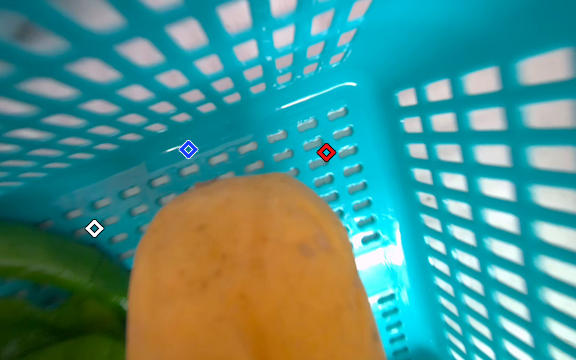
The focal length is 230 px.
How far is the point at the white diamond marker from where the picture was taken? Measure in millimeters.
116
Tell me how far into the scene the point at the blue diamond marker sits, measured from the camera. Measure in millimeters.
107
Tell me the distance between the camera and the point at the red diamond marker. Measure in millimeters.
115
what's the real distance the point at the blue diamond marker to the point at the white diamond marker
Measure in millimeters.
64
